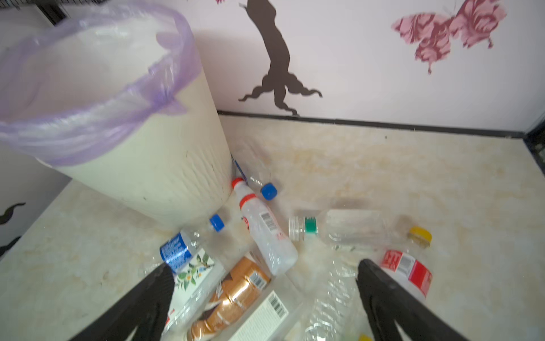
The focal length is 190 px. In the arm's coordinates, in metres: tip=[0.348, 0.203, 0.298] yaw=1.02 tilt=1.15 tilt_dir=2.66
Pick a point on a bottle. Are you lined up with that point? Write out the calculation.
Bottle: pixel (279, 251)
Spot straight below the gripper: (288, 306)
Gap right in the picture ≈ -0.008 m
Gap up in the picture ≈ 0.069 m
Picture right, in the arm's axes = (cos(yaw), sin(yaw)) = (cos(1.02), sin(1.02)) = (0.523, 0.852)
Picture up, in the arm's axes = (-sin(yaw), cos(yaw)) = (-0.852, 0.523)
Move = gap right · picture right + gap up · picture up = -0.008 · (0.523, 0.852) + 0.069 · (-0.852, 0.523) = (-0.063, 0.029) m
New position = tip + move = (0.348, 0.203) + (-0.063, 0.029) = (0.285, 0.232) m
Length of the move = √((-0.063)² + 0.029²) = 0.069 m
Lined up (within 0.02 m)? 0.069 ≥ 0.02, so no
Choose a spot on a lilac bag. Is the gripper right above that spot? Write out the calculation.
Lilac bag: pixel (89, 77)
Spot straight below the gripper: (288, 306)
Gap right in the picture ≈ -0.316 m
Gap up in the picture ≈ 0.307 m
Picture right, in the arm's axes = (cos(yaw), sin(yaw)) = (cos(1.02), sin(1.02)) = (0.523, 0.852)
Picture up, in the arm's axes = (-sin(yaw), cos(yaw)) = (-0.852, 0.523)
Move = gap right · picture right + gap up · picture up = -0.316 · (0.523, 0.852) + 0.307 · (-0.852, 0.523) = (-0.427, -0.109) m
New position = tip + move = (0.348, 0.203) + (-0.427, -0.109) = (-0.079, 0.094) m
Length of the move = √((-0.427)² + (-0.109)²) = 0.441 m
Lined up (within 0.02 m)? 0.441 ≥ 0.02, so no
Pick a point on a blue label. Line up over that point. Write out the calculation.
Blue label: pixel (176, 256)
Spot straight below the gripper: (288, 306)
Gap right in the picture ≈ -0.188 m
Gap up in the picture ≈ 0.070 m
Picture right, in the arm's axes = (cos(yaw), sin(yaw)) = (cos(1.02), sin(1.02)) = (0.523, 0.852)
Picture up, in the arm's axes = (-sin(yaw), cos(yaw)) = (-0.852, 0.523)
Move = gap right · picture right + gap up · picture up = -0.188 · (0.523, 0.852) + 0.070 · (-0.852, 0.523) = (-0.158, -0.124) m
New position = tip + move = (0.348, 0.203) + (-0.158, -0.124) = (0.190, 0.079) m
Length of the move = √((-0.158)² + (-0.124)²) = 0.201 m
Already lined up (within 0.02 m)? 0.201 ≥ 0.02, so no
